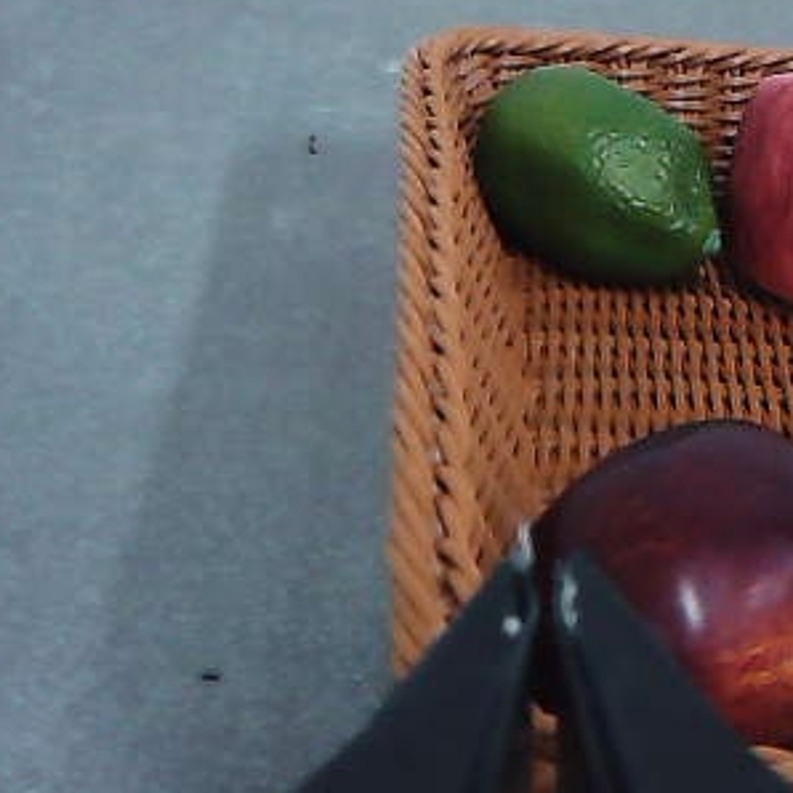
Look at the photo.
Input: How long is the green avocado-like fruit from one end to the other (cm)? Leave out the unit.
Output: 8.0
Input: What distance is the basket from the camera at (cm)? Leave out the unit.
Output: 33.4
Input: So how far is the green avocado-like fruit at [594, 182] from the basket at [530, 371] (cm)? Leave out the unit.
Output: 5.8
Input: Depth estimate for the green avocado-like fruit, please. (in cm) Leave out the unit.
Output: 34.8
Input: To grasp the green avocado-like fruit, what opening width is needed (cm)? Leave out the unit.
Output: 5.7
